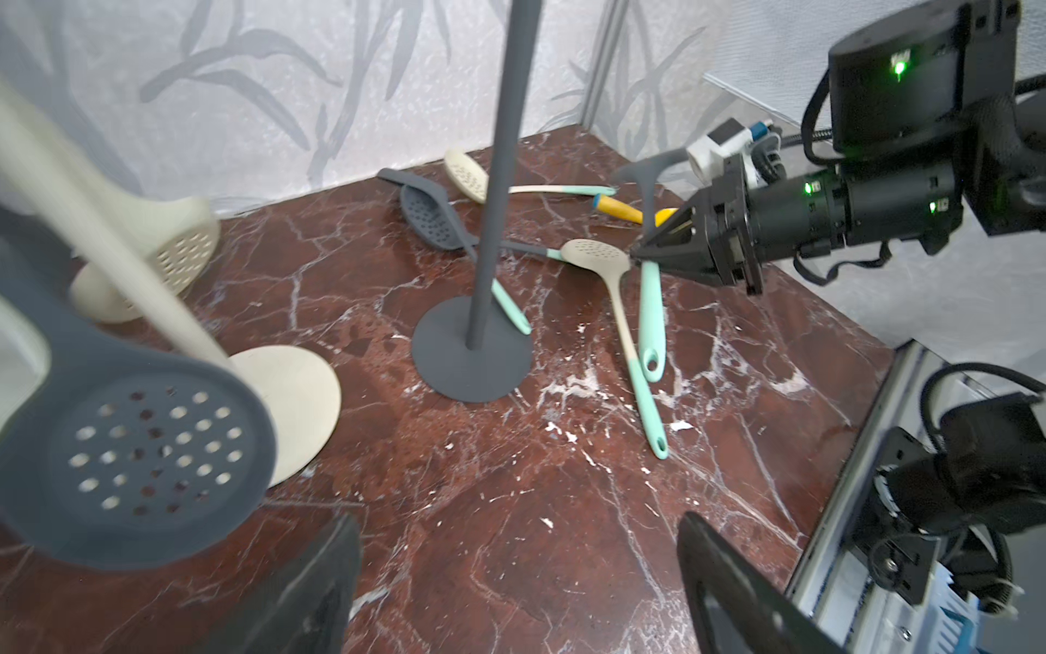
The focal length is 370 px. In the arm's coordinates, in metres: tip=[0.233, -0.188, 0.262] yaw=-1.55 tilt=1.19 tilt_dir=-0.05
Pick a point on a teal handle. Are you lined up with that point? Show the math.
Teal handle: pixel (651, 316)
Spot straight below the gripper: (463, 619)
Gap right in the picture ≈ 0.134 m
Gap up in the picture ≈ 0.188 m
Picture right, in the arm's axes = (cos(yaw), sin(yaw)) = (cos(-1.55), sin(-1.55)) = (0.021, -1.000)
Picture up, in the arm's axes = (-sin(yaw), cos(yaw)) = (1.000, 0.021)
Move = gap right * picture right + gap up * picture up = 0.134 * (0.021, -1.000) + 0.188 * (1.000, 0.021) = (0.191, -0.130) m
Target = tip + move = (0.233, -0.188) + (0.191, -0.130) = (0.424, -0.318) m
Length of the move = sqrt(0.191^2 + (-0.130)^2) = 0.231 m
Lined up (within 0.02 m)? 0.231 >= 0.02, so no
